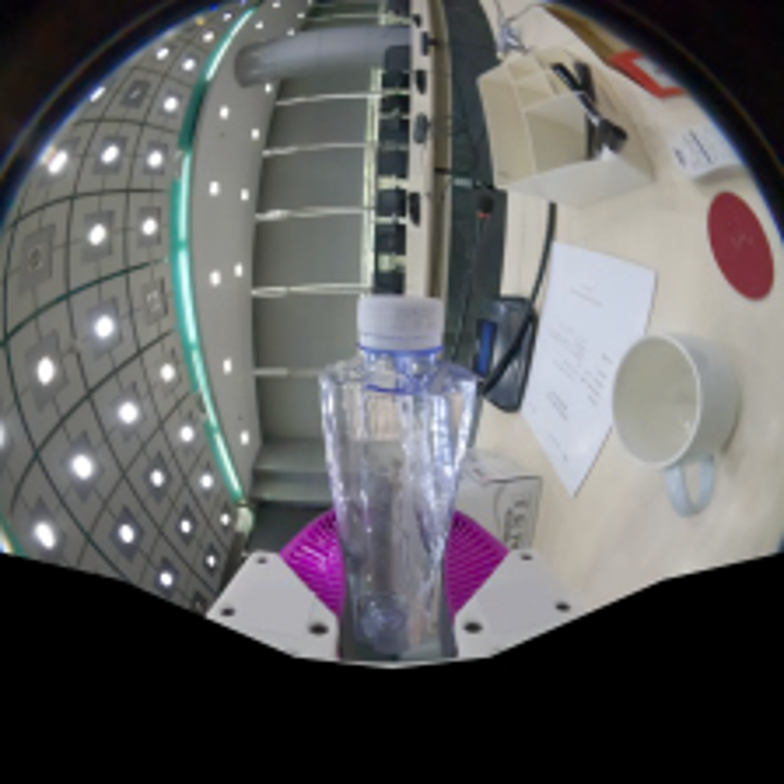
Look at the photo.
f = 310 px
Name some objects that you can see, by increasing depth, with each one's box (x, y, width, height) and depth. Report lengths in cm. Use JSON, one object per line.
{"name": "white paper sheet", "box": [522, 242, 132, 255], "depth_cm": 29.3}
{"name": "white cardboard box", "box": [455, 448, 87, 102], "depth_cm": 42.0}
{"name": "black electronic device", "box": [472, 298, 64, 115], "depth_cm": 51.0}
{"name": "black electronic device", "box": [378, 119, 32, 28], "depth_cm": 367.5}
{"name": "black electronic device", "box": [378, 150, 32, 28], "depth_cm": 383.6}
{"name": "black electronic device", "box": [374, 189, 32, 28], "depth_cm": 414.5}
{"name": "black electronic device", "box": [374, 224, 32, 32], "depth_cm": 431.7}
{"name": "black electronic device", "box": [374, 270, 32, 24], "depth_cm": 434.5}

